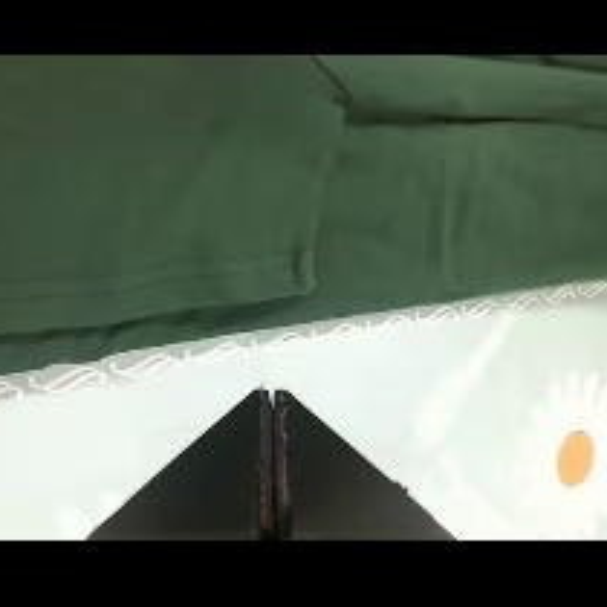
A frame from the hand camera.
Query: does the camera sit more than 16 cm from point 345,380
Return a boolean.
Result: true
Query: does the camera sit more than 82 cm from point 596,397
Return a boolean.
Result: false
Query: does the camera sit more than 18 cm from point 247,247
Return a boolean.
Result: true
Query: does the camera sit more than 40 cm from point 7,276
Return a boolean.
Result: false
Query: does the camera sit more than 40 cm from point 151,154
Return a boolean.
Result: false
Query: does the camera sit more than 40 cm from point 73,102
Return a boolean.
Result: false
